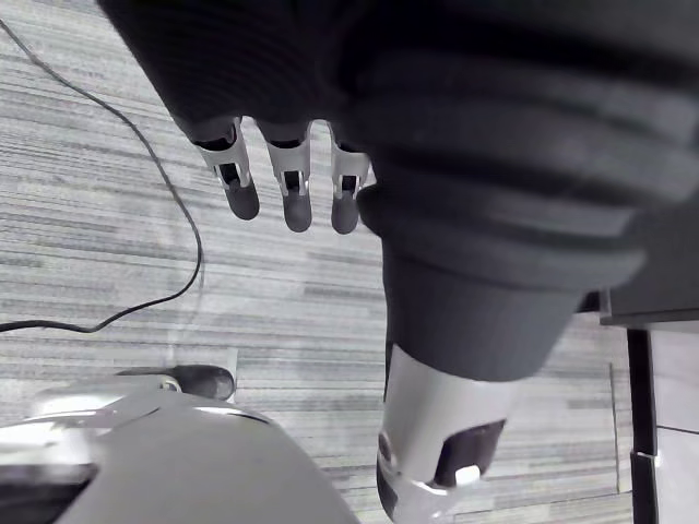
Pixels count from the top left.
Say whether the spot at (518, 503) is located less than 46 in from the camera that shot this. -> yes
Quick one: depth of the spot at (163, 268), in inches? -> ~22.4 in
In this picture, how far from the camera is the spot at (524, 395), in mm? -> ~855 mm
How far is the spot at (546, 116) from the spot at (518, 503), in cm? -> ~103.5 cm
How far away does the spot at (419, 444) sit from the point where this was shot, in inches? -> ~2.8 in
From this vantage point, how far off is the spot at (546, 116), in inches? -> ~1.6 in
